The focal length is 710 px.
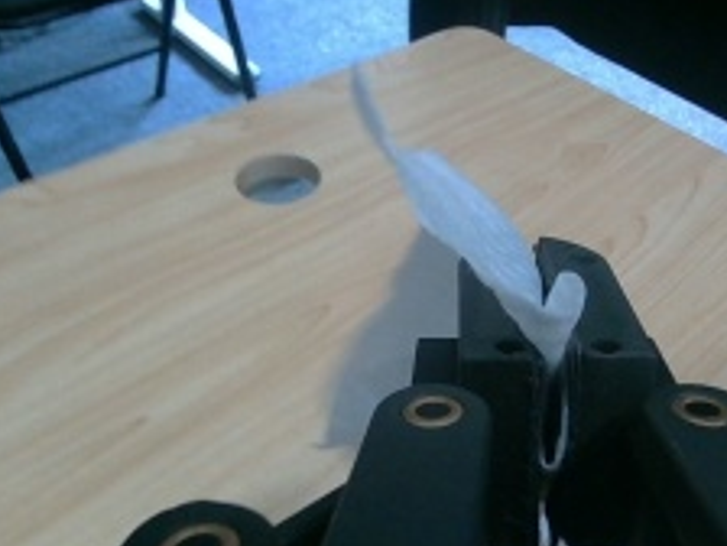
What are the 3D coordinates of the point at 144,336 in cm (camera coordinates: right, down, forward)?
(-10.0, 3.0, 34.4)

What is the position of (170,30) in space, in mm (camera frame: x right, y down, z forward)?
(-378, -483, 1471)

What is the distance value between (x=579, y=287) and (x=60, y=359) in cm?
29.4

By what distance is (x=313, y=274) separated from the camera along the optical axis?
1.218 feet

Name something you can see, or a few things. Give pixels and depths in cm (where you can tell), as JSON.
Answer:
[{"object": "thin white wet wipe", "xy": [465, 222]}, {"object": "wooden table", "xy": [17, 375], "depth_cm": 32.9}]

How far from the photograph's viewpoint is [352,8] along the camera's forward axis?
1967 millimetres

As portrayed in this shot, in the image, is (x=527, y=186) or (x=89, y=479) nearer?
(x=89, y=479)

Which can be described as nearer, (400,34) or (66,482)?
(66,482)

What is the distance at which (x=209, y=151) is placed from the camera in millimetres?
452

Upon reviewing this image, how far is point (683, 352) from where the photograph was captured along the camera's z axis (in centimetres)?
32.6

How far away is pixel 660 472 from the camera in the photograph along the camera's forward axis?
0.213ft

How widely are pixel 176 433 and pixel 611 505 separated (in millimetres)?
250

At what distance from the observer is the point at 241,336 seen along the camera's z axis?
0.34m

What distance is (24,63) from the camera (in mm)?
1717

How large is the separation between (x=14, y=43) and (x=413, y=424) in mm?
1977

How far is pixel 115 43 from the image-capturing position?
178.3 centimetres

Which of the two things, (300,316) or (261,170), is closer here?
(300,316)
